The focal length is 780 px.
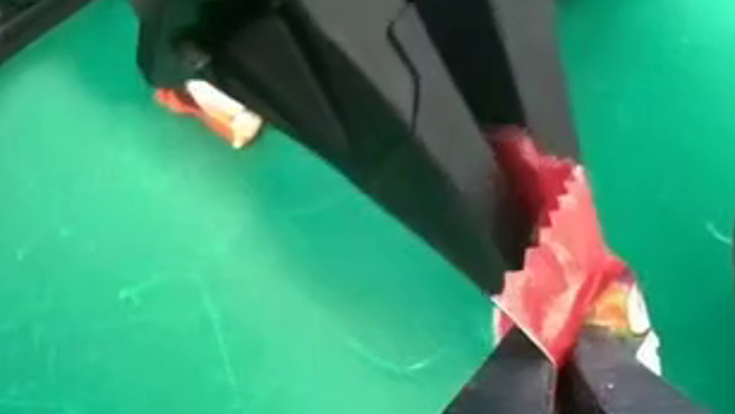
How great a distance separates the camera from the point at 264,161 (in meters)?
0.422

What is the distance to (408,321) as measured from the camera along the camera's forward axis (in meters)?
0.354

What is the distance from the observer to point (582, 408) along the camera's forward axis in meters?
0.083

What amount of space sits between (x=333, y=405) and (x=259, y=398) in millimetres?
37

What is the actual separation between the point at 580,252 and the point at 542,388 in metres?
0.030

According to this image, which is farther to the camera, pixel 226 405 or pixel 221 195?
pixel 221 195

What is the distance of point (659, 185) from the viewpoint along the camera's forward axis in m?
0.340

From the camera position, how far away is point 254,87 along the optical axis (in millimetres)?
144

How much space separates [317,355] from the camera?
1.189 ft

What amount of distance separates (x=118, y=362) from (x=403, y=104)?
0.320 m

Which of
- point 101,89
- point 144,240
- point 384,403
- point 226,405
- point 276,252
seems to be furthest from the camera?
point 101,89

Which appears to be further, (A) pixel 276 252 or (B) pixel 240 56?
(A) pixel 276 252

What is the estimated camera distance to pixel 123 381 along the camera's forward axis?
15.45 inches

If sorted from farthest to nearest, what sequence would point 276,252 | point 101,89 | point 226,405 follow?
1. point 101,89
2. point 276,252
3. point 226,405

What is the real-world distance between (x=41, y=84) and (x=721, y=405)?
0.423 metres

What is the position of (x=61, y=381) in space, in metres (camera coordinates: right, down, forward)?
(-0.147, 0.086, 0.405)

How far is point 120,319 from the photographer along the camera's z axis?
409 millimetres

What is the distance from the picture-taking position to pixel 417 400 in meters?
0.336

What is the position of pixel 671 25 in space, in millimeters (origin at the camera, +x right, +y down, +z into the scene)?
(152, -91, 374)

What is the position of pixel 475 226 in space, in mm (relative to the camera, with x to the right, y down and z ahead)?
(17, 3, 123)

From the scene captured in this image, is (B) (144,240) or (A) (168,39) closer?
(A) (168,39)

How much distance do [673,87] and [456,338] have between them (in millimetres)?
159

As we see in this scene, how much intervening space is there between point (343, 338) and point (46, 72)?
10.66 inches
